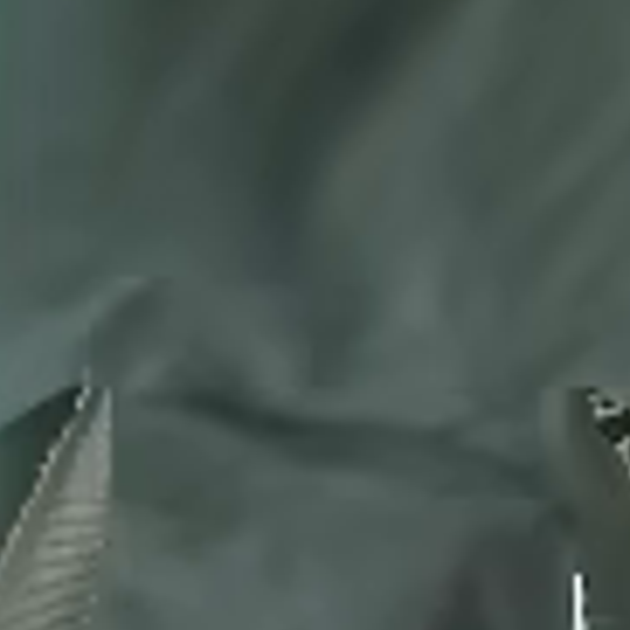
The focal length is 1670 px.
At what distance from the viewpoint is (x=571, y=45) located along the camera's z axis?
321mm

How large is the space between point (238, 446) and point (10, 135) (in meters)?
0.089

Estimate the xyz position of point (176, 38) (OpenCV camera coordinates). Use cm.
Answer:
(-2.0, -4.0, 24.1)

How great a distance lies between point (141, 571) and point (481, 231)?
0.093 m

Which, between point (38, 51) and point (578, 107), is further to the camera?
point (578, 107)

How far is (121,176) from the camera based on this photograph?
0.805 ft

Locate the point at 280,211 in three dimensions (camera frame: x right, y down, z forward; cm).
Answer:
(-0.6, -1.7, 27.6)

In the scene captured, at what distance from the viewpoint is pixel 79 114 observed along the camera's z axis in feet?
0.767

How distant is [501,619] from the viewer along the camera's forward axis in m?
0.409

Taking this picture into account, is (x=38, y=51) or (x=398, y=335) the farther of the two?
(x=398, y=335)

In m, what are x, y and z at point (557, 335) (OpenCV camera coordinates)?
(0.053, 0.005, 0.367)

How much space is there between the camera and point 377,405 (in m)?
0.323

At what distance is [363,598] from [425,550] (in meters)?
0.020

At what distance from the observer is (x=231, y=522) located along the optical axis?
30.6cm

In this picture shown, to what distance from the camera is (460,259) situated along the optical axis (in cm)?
32.3

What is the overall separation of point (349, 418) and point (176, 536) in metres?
0.043

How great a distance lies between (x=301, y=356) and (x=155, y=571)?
1.78 inches

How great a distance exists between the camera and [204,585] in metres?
0.309

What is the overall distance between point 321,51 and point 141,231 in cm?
4.2

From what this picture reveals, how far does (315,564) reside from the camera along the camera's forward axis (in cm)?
33.3

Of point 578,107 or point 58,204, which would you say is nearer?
point 58,204
